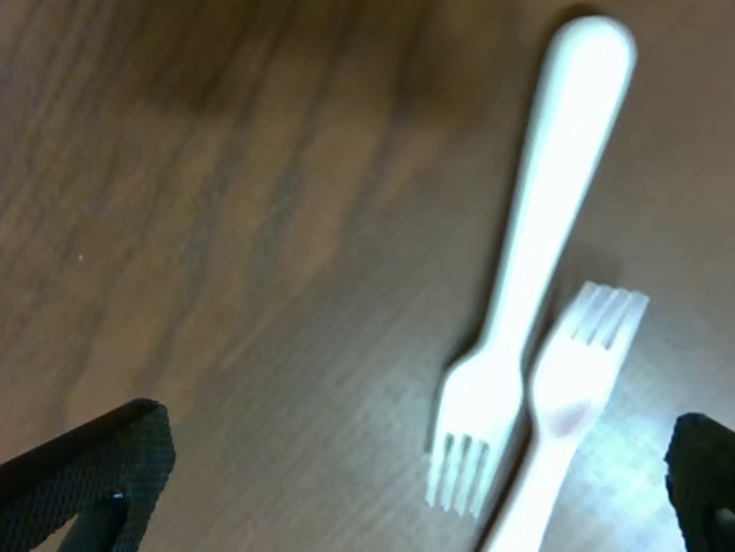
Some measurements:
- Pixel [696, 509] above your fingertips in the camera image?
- no
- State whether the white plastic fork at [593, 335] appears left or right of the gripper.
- right
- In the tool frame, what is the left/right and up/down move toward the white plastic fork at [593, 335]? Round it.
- 2 in right and 1 in down
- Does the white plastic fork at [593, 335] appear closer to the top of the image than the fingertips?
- yes
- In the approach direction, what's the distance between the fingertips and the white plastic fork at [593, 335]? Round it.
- 3 in
